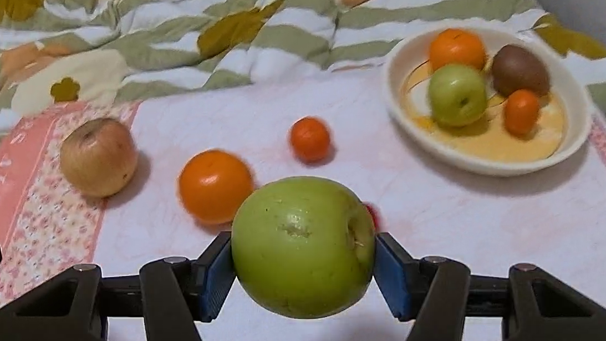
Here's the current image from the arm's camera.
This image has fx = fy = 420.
Q: Swinging the camera to the right, is the bowl near column 411, row 52 lost from view earlier or later than the middle of the current shot?
A: Later.
Q: Someone sharing the camera's viewpoint is told to glance toward the bowl near column 411, row 52. With 12 o'clock straight ahead, should they glance nearer 3 o'clock or 9 o'clock?
A: 3 o'clock.
